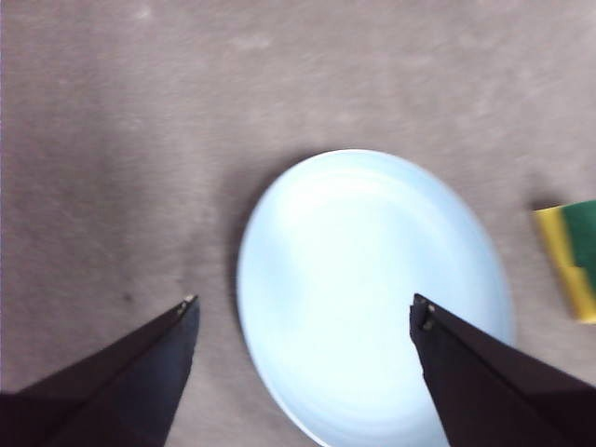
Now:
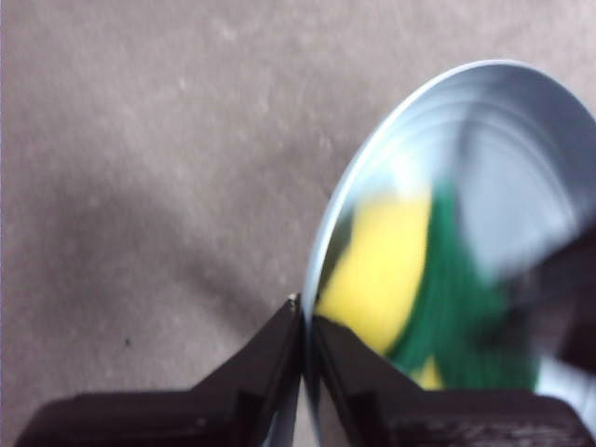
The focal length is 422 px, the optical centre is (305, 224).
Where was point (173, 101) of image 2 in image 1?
[416, 70]
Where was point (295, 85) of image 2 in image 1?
[508, 104]
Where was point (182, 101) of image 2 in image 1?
[422, 73]
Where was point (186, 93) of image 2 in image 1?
[427, 69]
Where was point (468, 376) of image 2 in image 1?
out of view
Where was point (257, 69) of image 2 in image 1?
[482, 77]
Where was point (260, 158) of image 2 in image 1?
[469, 148]
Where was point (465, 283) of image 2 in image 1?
out of view
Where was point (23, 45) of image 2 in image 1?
out of view
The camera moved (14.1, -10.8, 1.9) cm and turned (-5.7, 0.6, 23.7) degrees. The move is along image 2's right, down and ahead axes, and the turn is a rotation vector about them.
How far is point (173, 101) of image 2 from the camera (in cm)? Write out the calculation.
Same point in image 1: (416, 70)
Lens distortion: small
With the camera's turn undone = (416, 70) rotated by (5.7, -0.6, -23.7) degrees = (333, -11)
Parallax in x = 333 − 173 = 160 px
Pixels from centre = 333 − 305 = 28 px
Depth = (focal length × move right − pixels from centre × move ahead) / parallax = (422 × 14.1 − 28 × 1.9) / 160 = (5950.2 − 53.2) / 160 = 5897 / 160 = 36.9 cm
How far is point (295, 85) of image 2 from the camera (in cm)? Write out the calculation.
Same point in image 1: (508, 104)
Lens distortion: small
With the camera's turn undone = (508, 104) rotated by (5.7, -0.6, -23.7) degrees = (435, -16)
Parallax in x = 435 − 295 = 140 px
Pixels from centre = 435 − 305 = 130 px
Depth = (focal length × move right − pixels from centre × move ahead) / parallax = (422 × 14.1 − 130 × 1.9) / 140 = (5950.2 − 247) / 140 = 5703.2 / 140 = 40.7 cm
